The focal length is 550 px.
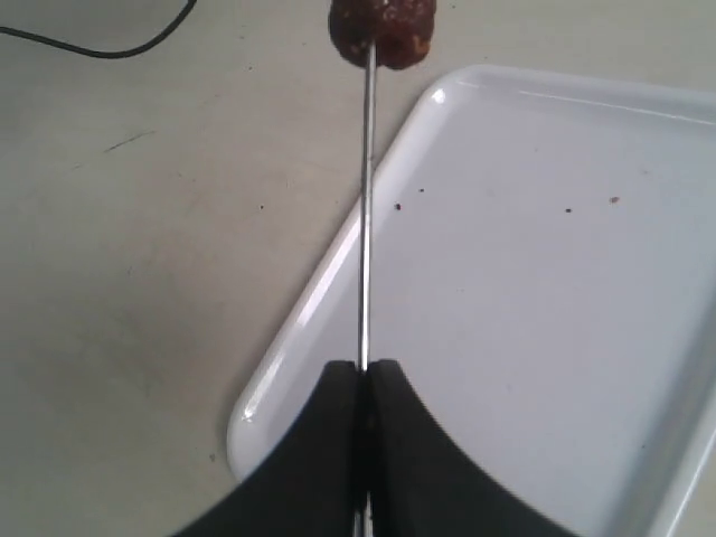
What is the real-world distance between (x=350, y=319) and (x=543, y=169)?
0.12 metres

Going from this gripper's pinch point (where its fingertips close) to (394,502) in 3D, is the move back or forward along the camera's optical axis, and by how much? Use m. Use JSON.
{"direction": "back", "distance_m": 0.052}

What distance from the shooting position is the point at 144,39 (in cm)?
55.2

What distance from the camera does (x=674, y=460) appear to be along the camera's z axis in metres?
0.20

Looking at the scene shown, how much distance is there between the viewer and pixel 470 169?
297 mm

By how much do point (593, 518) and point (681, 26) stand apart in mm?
233

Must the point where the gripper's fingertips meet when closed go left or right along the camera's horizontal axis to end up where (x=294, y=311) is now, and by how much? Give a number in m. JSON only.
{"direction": "left", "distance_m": 0.035}

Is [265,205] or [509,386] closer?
[509,386]

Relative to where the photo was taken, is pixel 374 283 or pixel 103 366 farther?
pixel 103 366

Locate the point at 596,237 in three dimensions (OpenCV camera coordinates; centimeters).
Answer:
(10.8, -0.4, 24.8)

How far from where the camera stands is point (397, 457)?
8.0 cm

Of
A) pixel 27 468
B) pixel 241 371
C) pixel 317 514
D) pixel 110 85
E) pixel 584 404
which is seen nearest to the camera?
pixel 317 514

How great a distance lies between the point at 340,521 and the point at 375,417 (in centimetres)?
3.1

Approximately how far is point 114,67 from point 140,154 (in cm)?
15.2

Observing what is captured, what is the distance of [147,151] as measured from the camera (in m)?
0.46

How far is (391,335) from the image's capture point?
0.28 metres

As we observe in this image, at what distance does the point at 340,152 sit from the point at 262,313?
0.371 feet

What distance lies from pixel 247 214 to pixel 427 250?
0.456ft

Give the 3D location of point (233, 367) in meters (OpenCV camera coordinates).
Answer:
(-0.070, 0.069, 0.318)

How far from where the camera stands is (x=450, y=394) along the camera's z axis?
24.9 cm

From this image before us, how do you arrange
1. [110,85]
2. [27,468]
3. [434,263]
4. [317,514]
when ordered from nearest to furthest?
[317,514] < [434,263] < [27,468] < [110,85]

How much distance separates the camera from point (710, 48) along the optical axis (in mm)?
263

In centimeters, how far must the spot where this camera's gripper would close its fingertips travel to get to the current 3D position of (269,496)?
5.2

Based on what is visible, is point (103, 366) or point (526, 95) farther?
point (103, 366)

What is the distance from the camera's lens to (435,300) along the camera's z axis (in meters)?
0.27

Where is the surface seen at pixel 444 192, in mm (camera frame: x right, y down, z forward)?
(48, -29, 298)

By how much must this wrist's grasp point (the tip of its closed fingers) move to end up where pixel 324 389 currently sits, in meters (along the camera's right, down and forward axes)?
(-0.007, -0.008, -0.020)
